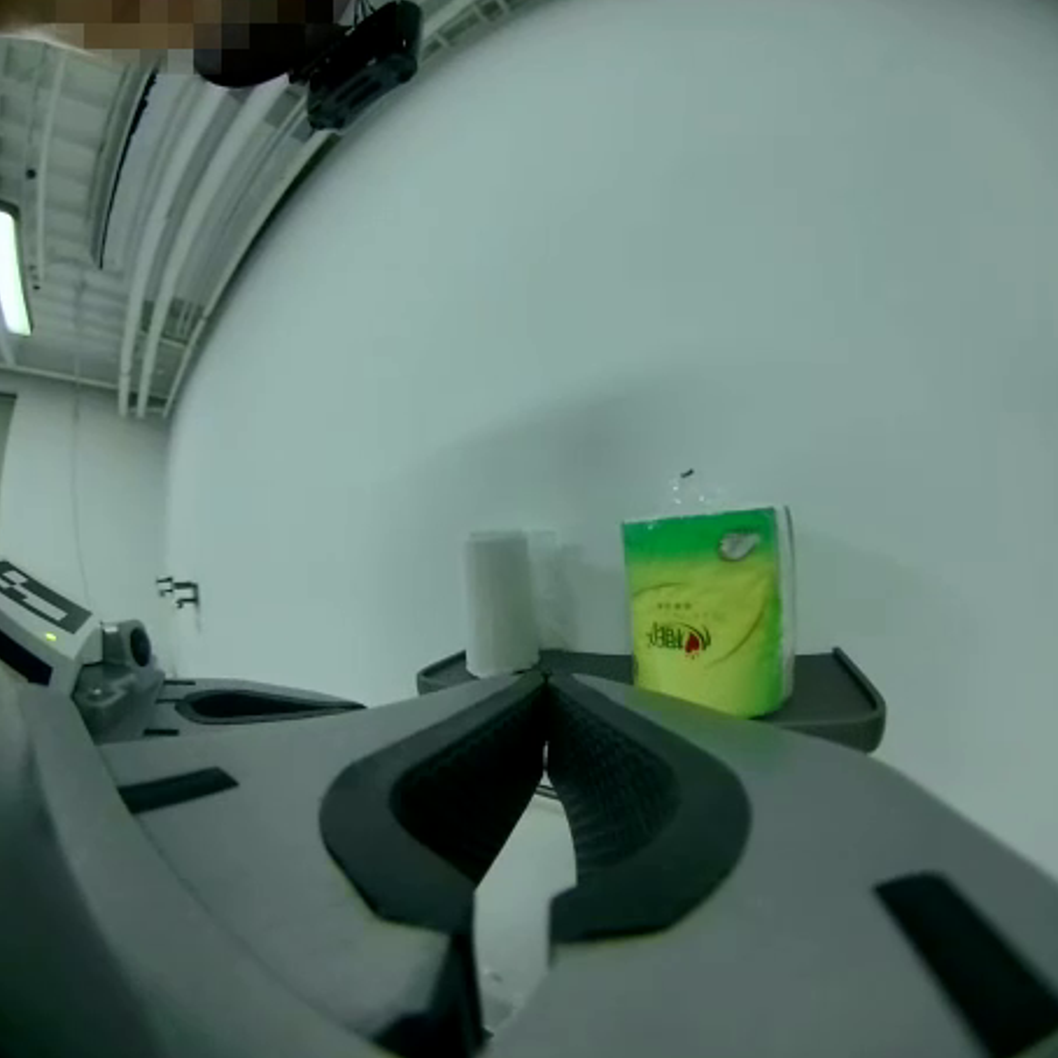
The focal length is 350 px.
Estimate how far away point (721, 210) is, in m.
0.228
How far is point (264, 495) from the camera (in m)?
0.607
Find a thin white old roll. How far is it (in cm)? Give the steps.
Location: (499, 588)
Opposite edges: (468, 605), (533, 603)
Apparent span = sqrt((533 - 468)^2 + (605 - 603)^2) = 65 px
Physical span ≈ 4.6 cm
Depth = focal length * physical span / apparent span = 350 * 4.6 / 65 = 24.8 cm
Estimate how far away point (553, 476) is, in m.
0.289
